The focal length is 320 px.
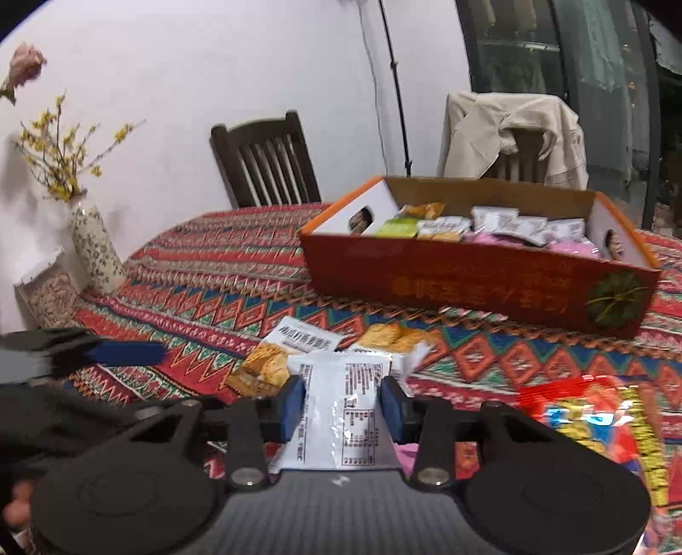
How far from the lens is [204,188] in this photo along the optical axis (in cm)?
75.4

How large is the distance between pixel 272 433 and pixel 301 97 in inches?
48.44

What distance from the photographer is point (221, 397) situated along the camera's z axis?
224 mm

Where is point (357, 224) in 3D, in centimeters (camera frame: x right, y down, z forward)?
(1.8, -9.9, 36.7)

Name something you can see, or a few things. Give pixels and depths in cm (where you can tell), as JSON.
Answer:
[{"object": "white packet", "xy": [341, 406], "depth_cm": 12.8}, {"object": "orange cardboard box", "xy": [476, 286], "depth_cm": 23.5}, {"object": "flower vase", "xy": [91, 247], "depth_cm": 40.6}, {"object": "pink packet", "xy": [404, 451]}]

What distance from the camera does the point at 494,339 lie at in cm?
22.6

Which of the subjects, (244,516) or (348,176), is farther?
(348,176)

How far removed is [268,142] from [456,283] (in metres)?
0.884

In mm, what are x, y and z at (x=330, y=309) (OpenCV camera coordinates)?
(-11, 1, 297)

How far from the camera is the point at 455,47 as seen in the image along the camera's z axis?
45.41 inches

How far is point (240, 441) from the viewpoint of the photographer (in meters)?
0.069

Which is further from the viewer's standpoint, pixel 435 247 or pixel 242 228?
pixel 242 228

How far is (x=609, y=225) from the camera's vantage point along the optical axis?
0.256 m

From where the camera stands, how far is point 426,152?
150.9cm

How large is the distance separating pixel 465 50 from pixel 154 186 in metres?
1.629

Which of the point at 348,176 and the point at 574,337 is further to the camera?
the point at 348,176

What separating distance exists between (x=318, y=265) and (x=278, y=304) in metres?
0.061

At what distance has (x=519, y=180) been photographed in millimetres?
928
